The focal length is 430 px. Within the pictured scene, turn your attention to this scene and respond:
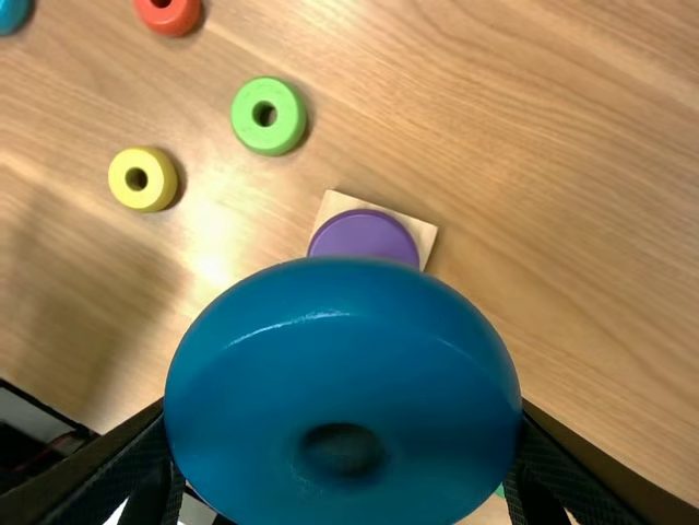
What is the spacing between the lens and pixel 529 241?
0.310 metres

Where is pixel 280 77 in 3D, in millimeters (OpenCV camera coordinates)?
(-45, -135, 305)

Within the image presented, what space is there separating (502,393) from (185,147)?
310 millimetres

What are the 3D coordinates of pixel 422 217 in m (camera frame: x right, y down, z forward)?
(0.059, -0.035, 0.314)

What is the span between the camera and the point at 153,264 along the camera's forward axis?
13.26 inches

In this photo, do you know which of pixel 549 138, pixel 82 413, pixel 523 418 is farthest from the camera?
pixel 82 413

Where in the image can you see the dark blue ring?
(344, 373)

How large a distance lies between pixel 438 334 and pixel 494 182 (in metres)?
0.268

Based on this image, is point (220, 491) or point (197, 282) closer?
point (220, 491)

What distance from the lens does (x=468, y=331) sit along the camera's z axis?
0.223 feet

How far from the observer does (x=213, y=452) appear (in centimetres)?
7.5

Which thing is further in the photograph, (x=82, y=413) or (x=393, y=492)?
(x=82, y=413)

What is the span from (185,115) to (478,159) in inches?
8.61

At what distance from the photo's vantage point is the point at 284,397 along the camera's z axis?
6.8 cm

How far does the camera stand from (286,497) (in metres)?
0.081

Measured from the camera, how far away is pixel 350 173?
1.025ft

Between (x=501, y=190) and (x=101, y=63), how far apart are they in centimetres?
31.2

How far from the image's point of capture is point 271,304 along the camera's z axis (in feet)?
0.214
